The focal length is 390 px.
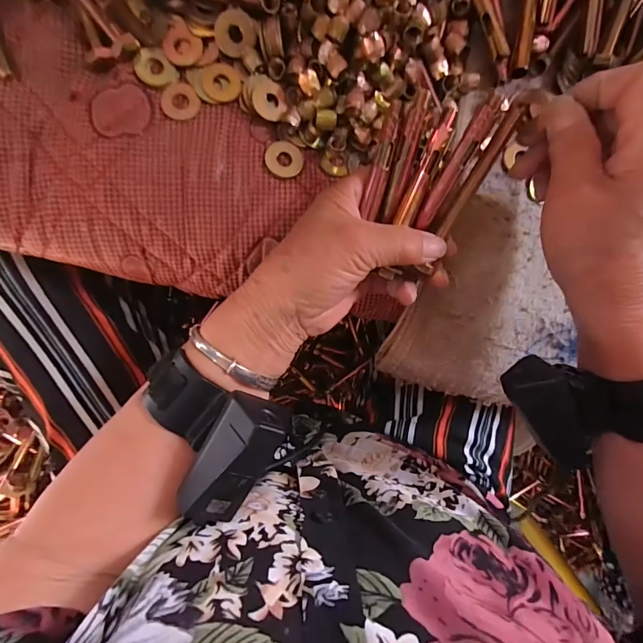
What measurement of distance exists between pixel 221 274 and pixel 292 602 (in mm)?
197

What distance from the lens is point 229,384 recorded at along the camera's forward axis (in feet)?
0.719

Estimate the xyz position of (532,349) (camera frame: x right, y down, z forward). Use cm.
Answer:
(16.3, 2.2, 30.1)

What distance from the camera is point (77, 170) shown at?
0.241 meters

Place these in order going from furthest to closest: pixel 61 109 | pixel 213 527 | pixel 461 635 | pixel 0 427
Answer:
1. pixel 0 427
2. pixel 61 109
3. pixel 213 527
4. pixel 461 635

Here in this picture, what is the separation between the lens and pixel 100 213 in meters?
0.246

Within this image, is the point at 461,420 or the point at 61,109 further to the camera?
the point at 461,420

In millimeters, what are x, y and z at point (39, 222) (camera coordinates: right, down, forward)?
(-180, -63, 248)

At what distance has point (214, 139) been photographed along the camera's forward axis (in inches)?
9.88

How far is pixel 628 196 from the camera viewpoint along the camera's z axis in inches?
7.19

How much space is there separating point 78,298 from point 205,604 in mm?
241

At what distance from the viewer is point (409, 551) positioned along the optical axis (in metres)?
0.207

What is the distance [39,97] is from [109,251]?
10.0cm

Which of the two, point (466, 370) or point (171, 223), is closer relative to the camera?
point (171, 223)

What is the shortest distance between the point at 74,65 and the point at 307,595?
1.081ft

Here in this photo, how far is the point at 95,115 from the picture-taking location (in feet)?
0.788

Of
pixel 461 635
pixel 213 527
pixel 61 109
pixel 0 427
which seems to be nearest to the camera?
pixel 461 635

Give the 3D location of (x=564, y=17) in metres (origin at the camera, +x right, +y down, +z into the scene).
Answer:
(0.171, -0.214, 0.273)

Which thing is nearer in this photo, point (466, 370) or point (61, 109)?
point (61, 109)

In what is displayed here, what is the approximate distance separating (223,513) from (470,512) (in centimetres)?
15.7

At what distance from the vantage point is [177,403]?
8.37 inches

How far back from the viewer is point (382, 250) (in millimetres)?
209
